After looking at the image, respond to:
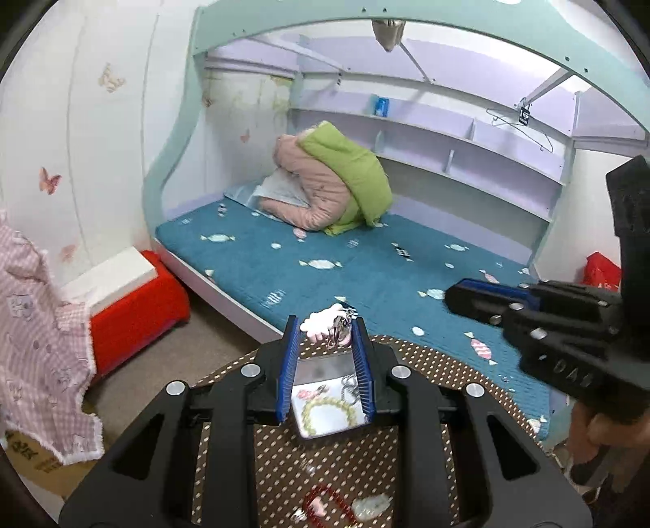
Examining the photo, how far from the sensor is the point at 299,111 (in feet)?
5.280

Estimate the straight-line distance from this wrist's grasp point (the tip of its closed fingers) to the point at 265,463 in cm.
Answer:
22.0

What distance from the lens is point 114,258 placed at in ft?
2.992

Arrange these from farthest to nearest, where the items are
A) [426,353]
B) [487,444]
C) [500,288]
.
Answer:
[426,353], [500,288], [487,444]

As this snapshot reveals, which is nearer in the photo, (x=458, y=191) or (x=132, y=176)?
(x=132, y=176)

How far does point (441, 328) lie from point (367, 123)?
1295 millimetres

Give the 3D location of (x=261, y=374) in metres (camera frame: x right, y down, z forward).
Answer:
(-0.022, 0.038, 0.077)

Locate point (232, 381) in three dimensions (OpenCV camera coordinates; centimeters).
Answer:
(-3.1, 4.0, 7.3)

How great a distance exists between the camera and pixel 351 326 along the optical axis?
12.2cm

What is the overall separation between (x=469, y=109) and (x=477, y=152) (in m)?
0.281

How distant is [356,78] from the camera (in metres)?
1.333

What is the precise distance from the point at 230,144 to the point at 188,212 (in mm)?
489

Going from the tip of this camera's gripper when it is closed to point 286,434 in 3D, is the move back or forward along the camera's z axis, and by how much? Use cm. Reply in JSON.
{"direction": "forward", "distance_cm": 11.4}

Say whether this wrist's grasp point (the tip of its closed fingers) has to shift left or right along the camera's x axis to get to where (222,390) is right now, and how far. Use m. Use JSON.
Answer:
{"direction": "left", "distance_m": 0.033}

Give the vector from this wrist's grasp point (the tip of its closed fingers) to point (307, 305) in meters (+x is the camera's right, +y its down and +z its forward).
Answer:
(-0.061, 0.112, 0.706)

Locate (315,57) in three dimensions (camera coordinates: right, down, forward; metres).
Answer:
(-0.057, -1.133, 1.037)

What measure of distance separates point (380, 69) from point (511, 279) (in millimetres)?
1503

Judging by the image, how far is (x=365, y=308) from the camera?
85.2 centimetres

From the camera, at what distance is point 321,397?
9.15 inches

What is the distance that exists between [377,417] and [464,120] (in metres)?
1.590

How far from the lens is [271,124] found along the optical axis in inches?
60.99

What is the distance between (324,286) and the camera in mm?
936

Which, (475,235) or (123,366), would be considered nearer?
(123,366)

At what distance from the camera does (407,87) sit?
122.1cm

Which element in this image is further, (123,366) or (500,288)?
(123,366)

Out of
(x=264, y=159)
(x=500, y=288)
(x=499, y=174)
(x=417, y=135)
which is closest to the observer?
(x=500, y=288)

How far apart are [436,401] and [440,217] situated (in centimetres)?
160.8
